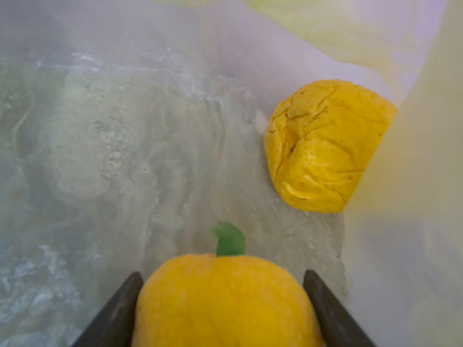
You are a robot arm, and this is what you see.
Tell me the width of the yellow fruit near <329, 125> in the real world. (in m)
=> 0.056 m
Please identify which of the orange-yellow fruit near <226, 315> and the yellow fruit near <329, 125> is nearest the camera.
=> the orange-yellow fruit
